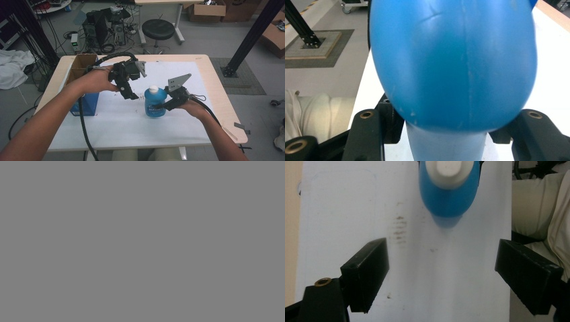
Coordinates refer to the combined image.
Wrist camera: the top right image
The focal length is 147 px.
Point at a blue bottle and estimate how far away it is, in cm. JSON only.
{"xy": [453, 63], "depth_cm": 4.6}
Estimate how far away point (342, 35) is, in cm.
160.6
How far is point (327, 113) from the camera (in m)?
0.368
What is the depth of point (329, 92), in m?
1.090
